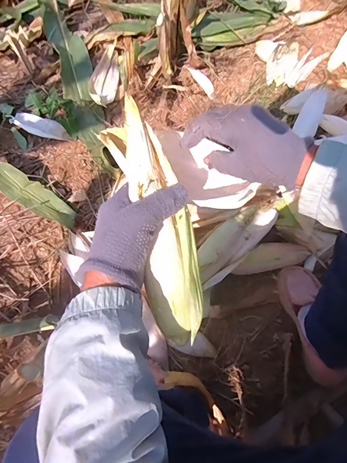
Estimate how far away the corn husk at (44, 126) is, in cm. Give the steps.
Edges: (9, 120), (71, 138)
True size ~ 17.9 cm
Size in pixels = sqrt((71 - 9)**2 + (138 - 120)**2) = 65 px
Focal length ~ 300 px
Distance = focal length * true size / size in pixels = 300 * 17.9 / 65 = 82.6 cm
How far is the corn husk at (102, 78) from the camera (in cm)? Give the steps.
Edges: (115, 40), (96, 103)
True size ~ 19.3 cm
Size in pixels = sqrt((115 - 96)**2 + (103 - 40)**2) = 66 px
Distance = focal length * true size / size in pixels = 300 * 19.3 / 66 = 87.7 cm
